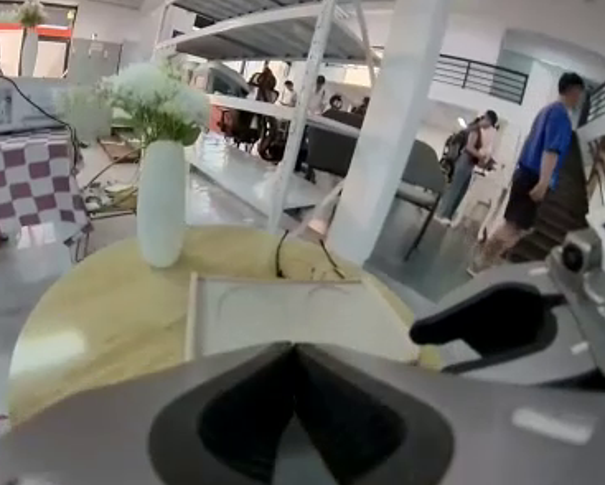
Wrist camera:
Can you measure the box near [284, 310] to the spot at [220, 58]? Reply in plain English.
The direct distance between the box near [284, 310] and the spot at [220, 58] works out to 2.48 m.
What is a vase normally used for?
It is used for holding and displaying flowers.
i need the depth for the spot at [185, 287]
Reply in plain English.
The depth of the spot at [185, 287] is 0.35 m.
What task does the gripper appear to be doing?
Possibly approaching the white tray-like object
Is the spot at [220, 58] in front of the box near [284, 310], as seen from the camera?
Nope
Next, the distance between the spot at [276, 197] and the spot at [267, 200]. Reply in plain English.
The distance of the spot at [276, 197] from the spot at [267, 200] is about 0.14 m.
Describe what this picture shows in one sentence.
A gripper faces a round yellowish table holding a white vase of pale flowers and a shallow white tray-like object, with metal shelving and several people in the room behind.
